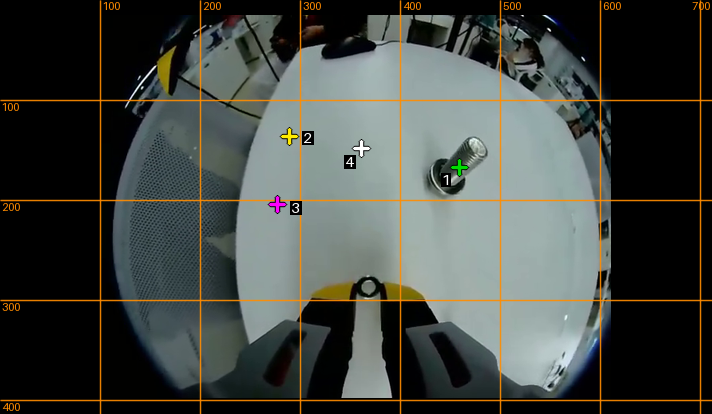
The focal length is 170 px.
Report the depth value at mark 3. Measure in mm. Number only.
149
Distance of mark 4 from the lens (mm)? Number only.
161
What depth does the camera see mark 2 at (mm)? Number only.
169
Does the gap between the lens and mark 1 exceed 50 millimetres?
yes
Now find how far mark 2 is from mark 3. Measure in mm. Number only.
82
